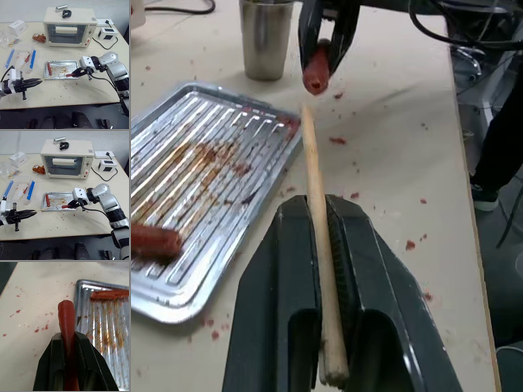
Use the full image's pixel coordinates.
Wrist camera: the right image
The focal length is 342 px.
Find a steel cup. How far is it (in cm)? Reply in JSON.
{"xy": [266, 22], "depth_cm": 35.5}
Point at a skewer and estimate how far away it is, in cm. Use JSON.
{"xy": [314, 176], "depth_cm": 10.2}
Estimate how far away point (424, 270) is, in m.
0.216
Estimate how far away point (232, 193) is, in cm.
25.0
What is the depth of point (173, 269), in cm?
19.9
